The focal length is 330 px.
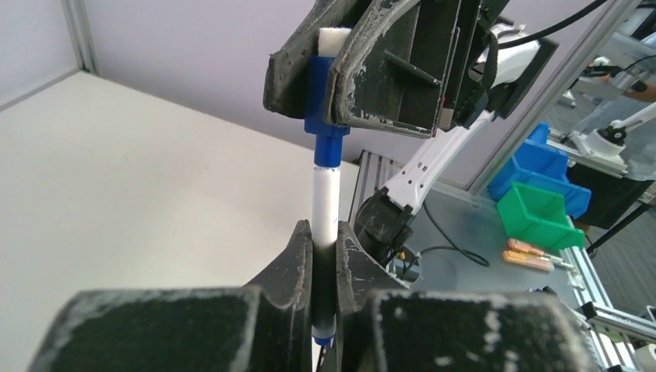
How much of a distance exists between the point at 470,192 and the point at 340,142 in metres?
0.82

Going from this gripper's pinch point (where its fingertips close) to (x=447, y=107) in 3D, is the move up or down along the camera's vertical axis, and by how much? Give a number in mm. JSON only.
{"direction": "up", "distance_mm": 53}

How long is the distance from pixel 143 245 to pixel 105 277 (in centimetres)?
6.7

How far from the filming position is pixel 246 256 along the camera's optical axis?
21.96 inches

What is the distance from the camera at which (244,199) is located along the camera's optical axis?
64.1 centimetres

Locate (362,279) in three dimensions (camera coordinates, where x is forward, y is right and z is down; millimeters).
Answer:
(82, 8, 23)

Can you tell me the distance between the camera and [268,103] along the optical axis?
0.292 ft

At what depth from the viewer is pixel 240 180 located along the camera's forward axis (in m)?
0.68

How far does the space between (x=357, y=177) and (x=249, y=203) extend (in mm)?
263

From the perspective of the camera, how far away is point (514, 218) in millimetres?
750

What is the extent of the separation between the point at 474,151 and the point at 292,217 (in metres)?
0.47

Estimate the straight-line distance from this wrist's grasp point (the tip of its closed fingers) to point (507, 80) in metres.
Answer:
0.36

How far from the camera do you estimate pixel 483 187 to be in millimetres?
833

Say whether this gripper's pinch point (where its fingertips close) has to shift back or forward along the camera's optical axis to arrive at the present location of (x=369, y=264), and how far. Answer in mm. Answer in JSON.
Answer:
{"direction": "back", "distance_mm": 57}

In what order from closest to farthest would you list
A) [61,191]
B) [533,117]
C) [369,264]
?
[369,264] → [61,191] → [533,117]

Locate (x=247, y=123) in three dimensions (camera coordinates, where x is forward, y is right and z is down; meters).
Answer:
(0.863, -0.212, -0.165)

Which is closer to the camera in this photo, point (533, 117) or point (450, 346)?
point (450, 346)

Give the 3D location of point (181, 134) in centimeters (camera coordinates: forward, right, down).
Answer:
(72.4, -32.4, -11.5)

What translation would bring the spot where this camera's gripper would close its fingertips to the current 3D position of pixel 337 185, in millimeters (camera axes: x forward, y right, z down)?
(-37, 4, -18)

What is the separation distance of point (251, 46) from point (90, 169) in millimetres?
405

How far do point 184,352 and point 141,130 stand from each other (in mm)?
785

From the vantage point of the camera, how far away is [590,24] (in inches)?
23.25

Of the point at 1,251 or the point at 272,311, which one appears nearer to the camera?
the point at 272,311

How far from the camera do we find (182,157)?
0.68m

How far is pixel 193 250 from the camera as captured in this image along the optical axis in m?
0.54

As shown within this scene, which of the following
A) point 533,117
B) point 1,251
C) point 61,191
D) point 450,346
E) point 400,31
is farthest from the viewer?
point 533,117
